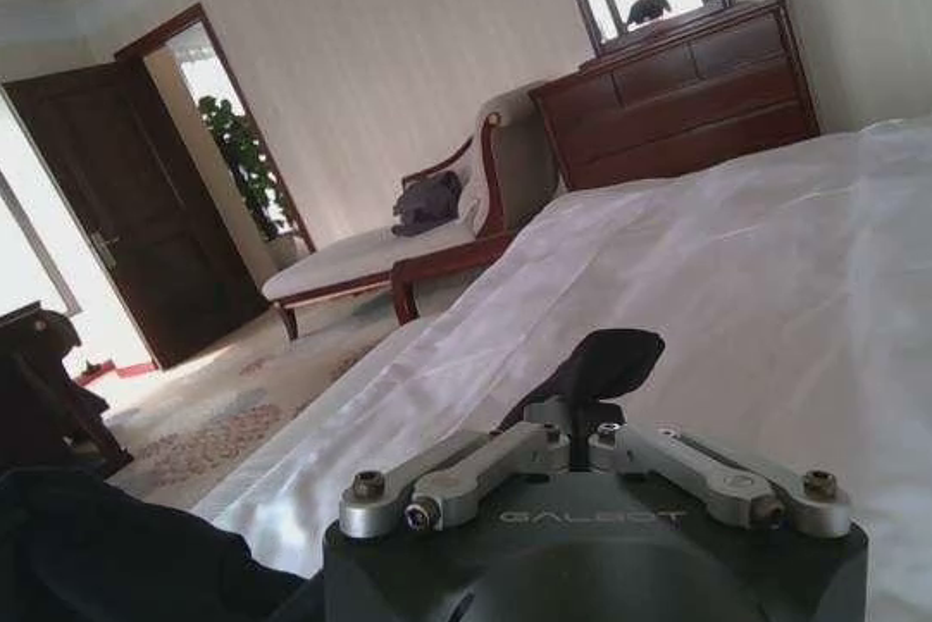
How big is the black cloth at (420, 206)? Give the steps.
True size: about 35.7 cm
Edges: (399, 215), (461, 190)
Size in pixels = sqrt((461 - 399)^2 + (215 - 190)^2) = 67 px
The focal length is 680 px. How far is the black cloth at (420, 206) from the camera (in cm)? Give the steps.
Depth = focal length * true size / size in pixels = 680 * 35.7 / 67 = 362.3 cm
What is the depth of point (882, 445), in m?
0.466
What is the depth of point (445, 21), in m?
3.679
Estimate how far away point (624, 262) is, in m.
1.018
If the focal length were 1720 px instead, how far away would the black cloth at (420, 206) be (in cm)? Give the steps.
Depth = focal length * true size / size in pixels = 1720 * 35.7 / 67 = 916.5 cm
